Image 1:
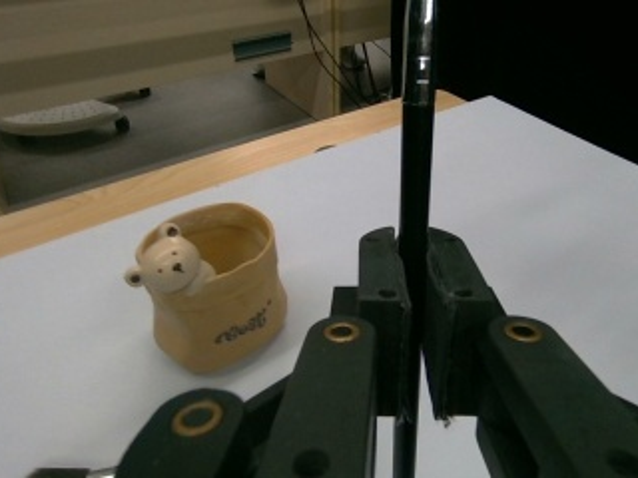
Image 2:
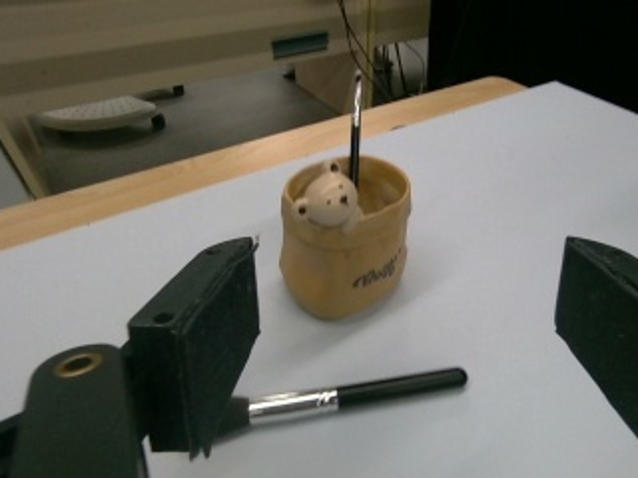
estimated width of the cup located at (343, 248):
74 mm
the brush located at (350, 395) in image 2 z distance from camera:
228 mm
